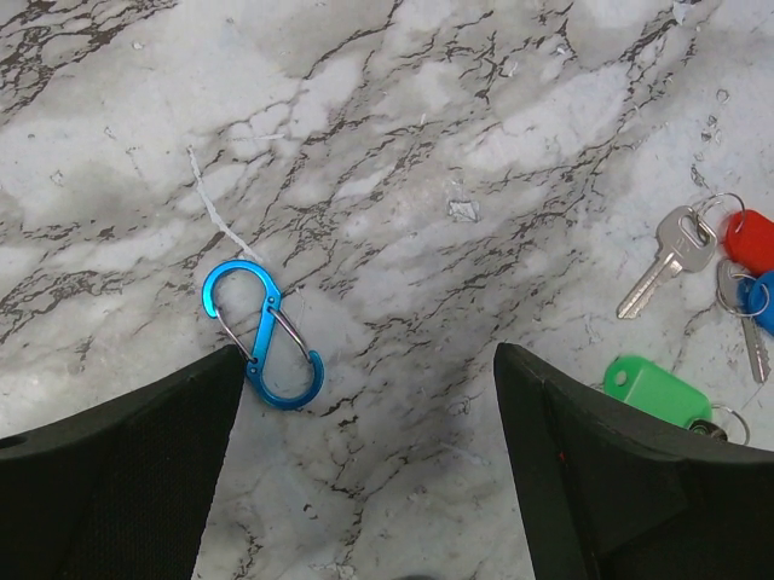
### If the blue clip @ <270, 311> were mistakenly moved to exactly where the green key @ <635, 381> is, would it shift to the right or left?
Right.

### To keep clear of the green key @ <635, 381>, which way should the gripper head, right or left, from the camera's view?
Left.

